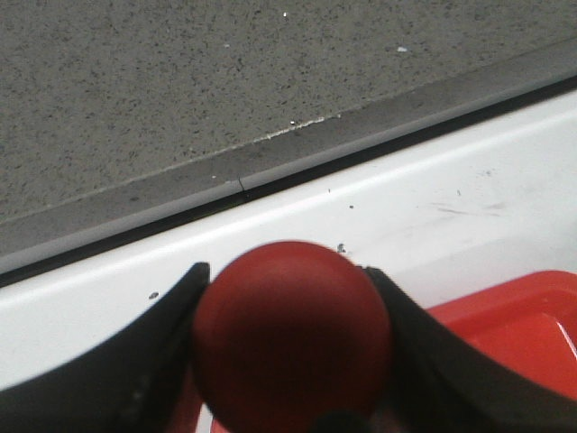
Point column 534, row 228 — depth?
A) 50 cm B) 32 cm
B)
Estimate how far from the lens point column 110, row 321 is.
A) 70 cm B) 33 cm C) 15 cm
B)
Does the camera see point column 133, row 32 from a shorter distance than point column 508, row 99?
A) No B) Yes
B)
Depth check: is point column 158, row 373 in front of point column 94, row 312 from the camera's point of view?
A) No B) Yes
B)
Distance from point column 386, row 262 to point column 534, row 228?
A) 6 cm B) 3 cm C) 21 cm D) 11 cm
D)
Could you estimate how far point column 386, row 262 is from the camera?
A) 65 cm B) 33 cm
B)
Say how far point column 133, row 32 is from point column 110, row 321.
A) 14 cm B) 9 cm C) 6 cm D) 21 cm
D)
